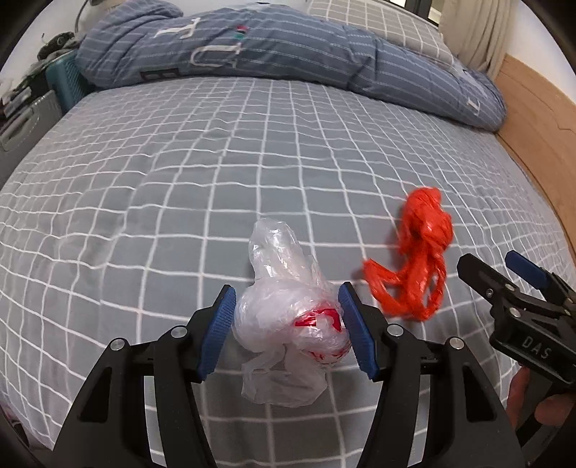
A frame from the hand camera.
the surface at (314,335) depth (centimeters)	8.8
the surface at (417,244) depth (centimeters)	17.1
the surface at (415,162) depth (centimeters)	33.7
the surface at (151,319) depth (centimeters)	13.5
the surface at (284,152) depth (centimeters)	28.6
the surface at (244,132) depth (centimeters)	30.9
